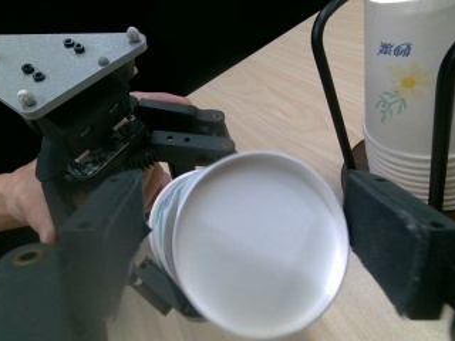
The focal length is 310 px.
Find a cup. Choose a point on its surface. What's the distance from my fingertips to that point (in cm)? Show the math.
Where the fingertips would meet: at (239, 188), depth ≈ 11.2 cm
Cup: at (250, 246), depth ≈ 9.1 cm
Ahead = object depth - fingertip depth = 9.1 - 11.2 = -2.1 cm
Right of the fingertips ≈ 0.2 cm
Down from the fingertips ≈ 1.6 cm
Straight-line distance = √(ahead² + right² + down²) = √((-2.1)² + 0.2² + 1.6²) = 2.6 cm
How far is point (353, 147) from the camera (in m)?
0.266
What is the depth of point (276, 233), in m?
0.092
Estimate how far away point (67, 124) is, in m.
0.150
